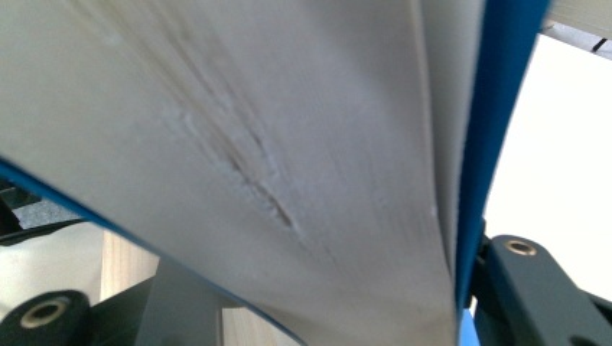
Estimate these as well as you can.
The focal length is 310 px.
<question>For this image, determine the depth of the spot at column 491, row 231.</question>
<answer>about 24.1 cm</answer>
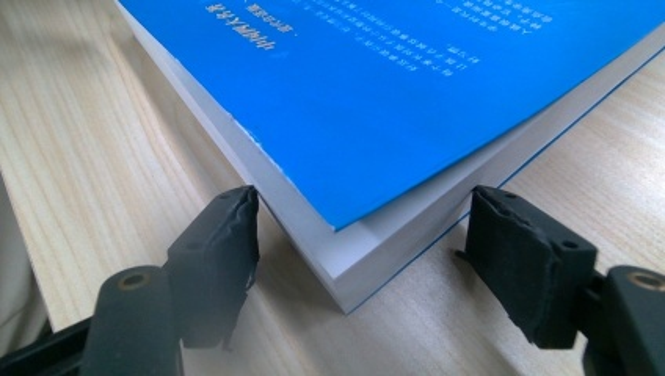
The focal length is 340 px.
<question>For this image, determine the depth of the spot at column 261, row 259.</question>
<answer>about 11.0 cm</answer>
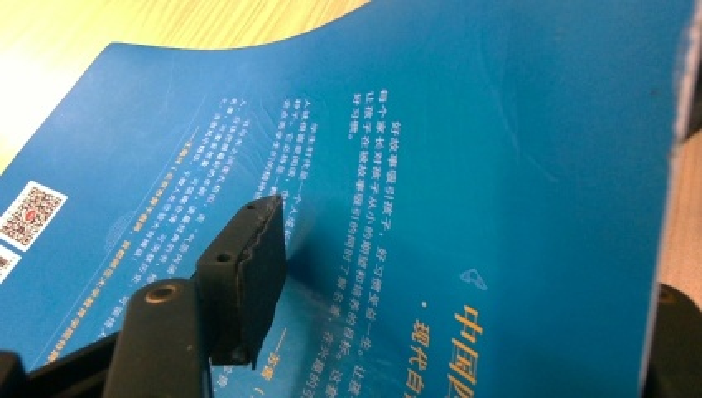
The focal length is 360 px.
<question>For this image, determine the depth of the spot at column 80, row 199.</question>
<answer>about 15.6 cm</answer>
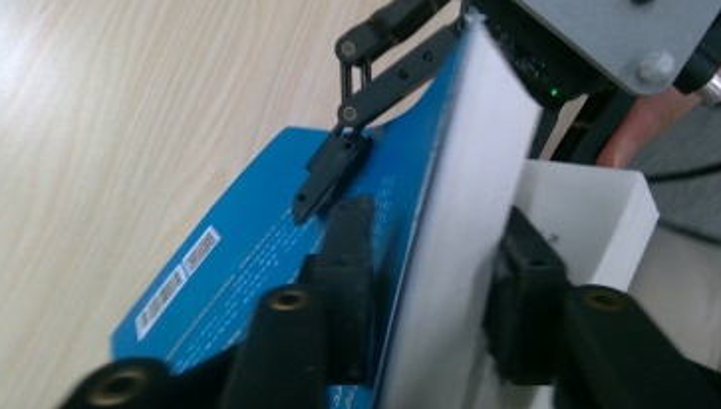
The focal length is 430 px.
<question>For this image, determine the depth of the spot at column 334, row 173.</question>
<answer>about 16.6 cm</answer>
